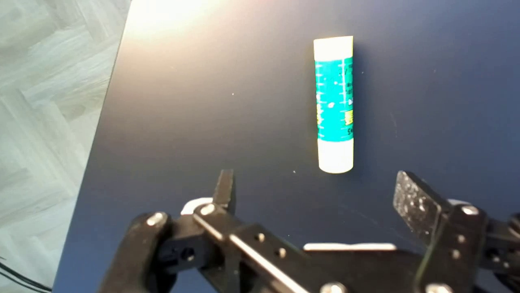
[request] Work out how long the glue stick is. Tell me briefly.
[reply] Around 0.116m long.
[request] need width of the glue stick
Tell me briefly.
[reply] About 0.029m, judging by the image.
